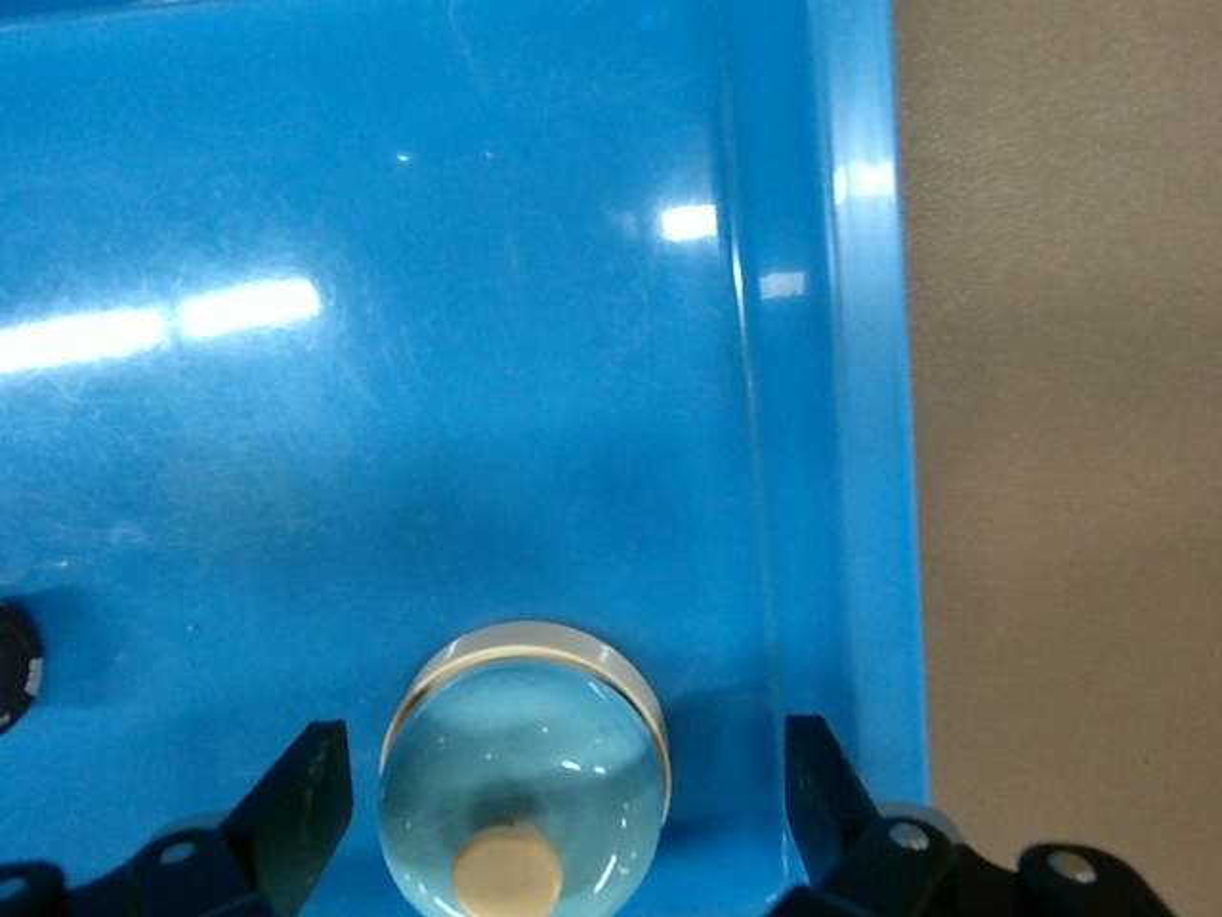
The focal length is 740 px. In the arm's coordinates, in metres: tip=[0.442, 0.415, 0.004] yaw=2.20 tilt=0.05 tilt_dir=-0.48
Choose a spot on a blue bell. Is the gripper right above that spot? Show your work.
Blue bell: at (524, 774)
Where the gripper would land: (566, 730)
Gap right in the image ≈ -0.006 m
Gap up in the image ≈ 0.006 m (measured in the arm's xy plane; from this camera angle, the point appears below the landing spot)
Image right, in the arm's axes = (cos(yaw), sin(yaw)) = (cos(2.20), sin(2.20)) = (-0.589, 0.808)
Image up, in the arm's axes = (-sin(yaw), cos(yaw)) = (-0.808, -0.589)
Move = gap right × image right + gap up × image up = -0.006 × (-0.589, 0.808) + 0.006 × (-0.808, -0.589) = (-0.001, -0.008) m
New position = tip + move = (0.442, 0.415) + (-0.001, -0.008) = (0.441, 0.407) m
Distance to move = √((-0.001)² + (-0.008)²) = 0.008 m
Lined up (within 0.02 m)? 0.008 < 0.02, so yes
